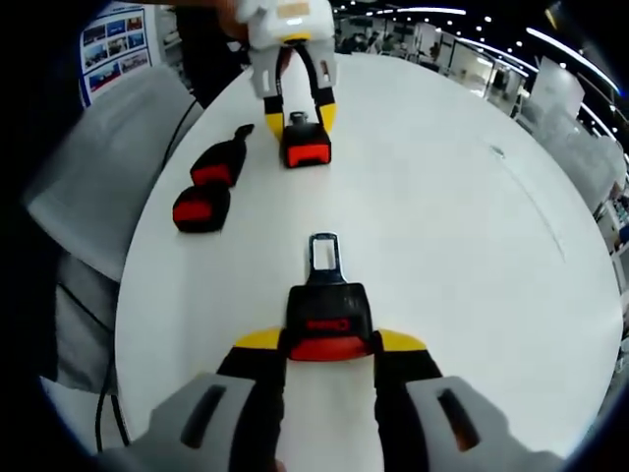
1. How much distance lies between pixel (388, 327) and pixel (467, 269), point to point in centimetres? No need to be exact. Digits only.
9
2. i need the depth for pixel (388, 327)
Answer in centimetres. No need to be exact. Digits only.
13
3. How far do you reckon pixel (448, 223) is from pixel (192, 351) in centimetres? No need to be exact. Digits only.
25
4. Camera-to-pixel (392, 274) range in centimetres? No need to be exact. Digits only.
15
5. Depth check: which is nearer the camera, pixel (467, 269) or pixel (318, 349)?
pixel (318, 349)
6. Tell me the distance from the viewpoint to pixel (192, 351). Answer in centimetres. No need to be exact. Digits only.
12
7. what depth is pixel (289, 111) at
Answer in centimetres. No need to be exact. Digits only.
32
